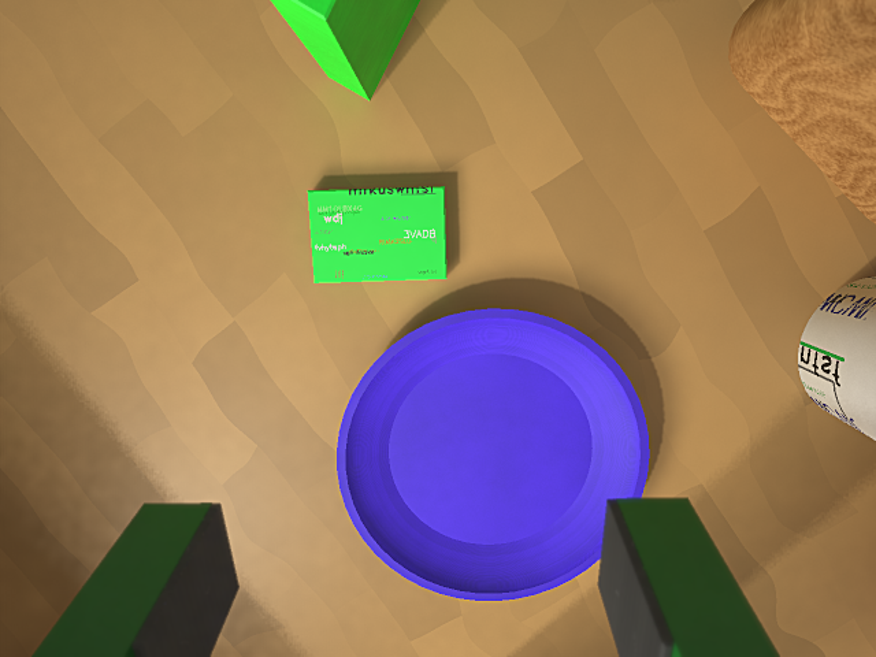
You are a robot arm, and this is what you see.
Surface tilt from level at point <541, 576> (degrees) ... 40
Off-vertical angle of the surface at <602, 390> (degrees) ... 60
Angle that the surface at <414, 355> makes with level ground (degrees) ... 32
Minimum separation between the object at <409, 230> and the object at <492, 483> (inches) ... 0.8
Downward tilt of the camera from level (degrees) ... 78
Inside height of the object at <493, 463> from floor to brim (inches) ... 0.5
